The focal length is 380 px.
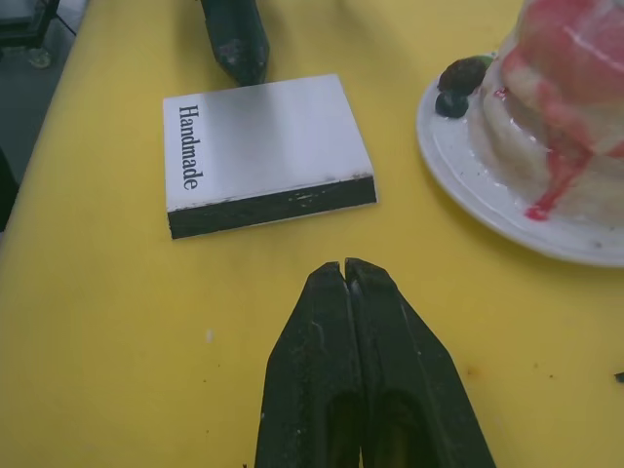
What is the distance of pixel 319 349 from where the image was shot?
2.54 inches

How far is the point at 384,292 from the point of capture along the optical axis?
7.7cm

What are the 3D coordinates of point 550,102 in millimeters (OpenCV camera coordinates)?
(77, -41, 122)

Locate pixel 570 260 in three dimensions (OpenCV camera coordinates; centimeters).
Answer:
(9.0, 1.0, 13.3)

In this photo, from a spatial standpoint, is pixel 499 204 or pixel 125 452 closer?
pixel 125 452

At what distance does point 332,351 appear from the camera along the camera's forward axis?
0.211 feet

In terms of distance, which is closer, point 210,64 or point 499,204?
point 499,204

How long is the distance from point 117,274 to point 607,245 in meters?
0.18

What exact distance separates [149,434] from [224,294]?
0.05 meters

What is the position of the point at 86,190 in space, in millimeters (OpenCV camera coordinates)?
(-96, -18, 163)

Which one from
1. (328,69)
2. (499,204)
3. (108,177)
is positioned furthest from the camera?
(328,69)

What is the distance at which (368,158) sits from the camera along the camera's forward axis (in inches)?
6.41

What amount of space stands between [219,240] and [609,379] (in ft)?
0.46

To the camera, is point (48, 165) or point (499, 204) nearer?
point (499, 204)

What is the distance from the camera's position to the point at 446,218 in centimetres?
15.4

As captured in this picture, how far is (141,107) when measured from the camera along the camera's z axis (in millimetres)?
192

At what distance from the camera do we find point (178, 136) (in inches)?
6.69

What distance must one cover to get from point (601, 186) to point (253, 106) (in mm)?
141

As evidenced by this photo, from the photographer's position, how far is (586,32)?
109 millimetres

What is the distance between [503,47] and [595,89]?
1.82 inches

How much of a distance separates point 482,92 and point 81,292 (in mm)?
172

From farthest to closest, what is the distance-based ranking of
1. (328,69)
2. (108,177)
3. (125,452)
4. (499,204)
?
(328,69)
(108,177)
(499,204)
(125,452)

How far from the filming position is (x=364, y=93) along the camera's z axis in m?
0.20
